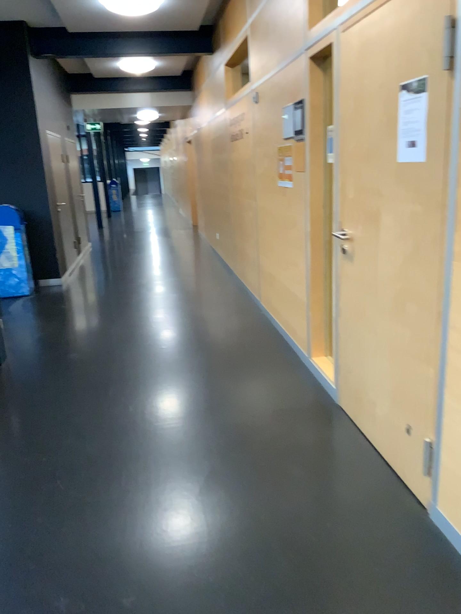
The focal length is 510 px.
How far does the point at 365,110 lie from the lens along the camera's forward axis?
2.31 metres

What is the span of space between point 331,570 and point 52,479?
4.52ft

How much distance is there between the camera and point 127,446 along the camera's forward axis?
2711 mm

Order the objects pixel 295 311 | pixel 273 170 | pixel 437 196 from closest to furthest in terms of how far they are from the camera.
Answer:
pixel 437 196, pixel 295 311, pixel 273 170

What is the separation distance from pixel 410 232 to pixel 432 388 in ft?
2.00

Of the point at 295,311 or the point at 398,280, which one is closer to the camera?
the point at 398,280

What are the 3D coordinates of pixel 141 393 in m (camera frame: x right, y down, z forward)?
(-0.57, 0.61, 3.33)

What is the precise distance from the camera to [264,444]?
2678mm

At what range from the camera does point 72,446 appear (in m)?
2.75

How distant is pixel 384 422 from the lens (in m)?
2.43

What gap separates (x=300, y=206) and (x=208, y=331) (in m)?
1.49

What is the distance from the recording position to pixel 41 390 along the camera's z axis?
3.44 m

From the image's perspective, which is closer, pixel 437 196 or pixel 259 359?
pixel 437 196

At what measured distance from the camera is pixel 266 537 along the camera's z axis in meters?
2.00

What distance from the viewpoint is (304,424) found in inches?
112

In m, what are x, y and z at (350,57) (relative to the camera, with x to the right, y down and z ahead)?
(0.57, -1.14, 2.40)

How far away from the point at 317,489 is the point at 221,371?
4.73ft

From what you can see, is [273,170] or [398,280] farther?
[273,170]

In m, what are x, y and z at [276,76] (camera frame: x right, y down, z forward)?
(0.34, -1.61, 3.67)

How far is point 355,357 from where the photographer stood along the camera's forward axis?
273cm

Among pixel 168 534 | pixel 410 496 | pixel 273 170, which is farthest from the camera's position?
pixel 273 170

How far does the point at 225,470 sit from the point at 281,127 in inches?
96.6

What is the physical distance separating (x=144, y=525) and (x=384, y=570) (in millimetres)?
948
